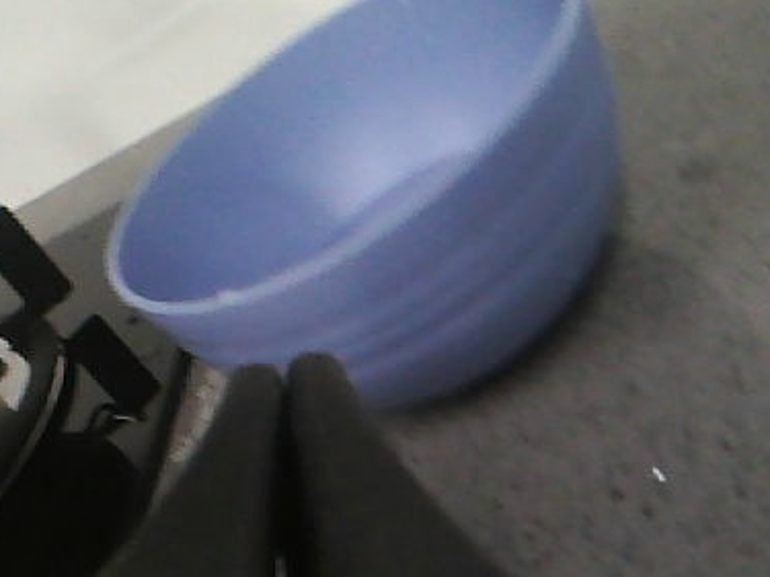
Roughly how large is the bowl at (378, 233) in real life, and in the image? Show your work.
Actual size ≈ 12.1 cm
Edge pixels: (190, 348), (605, 58)
Size in the image = √((605 - 190)² + (348 - 58)²) = 506 px
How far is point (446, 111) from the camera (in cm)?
31.4
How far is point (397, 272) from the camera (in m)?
0.21
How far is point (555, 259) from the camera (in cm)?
23.1
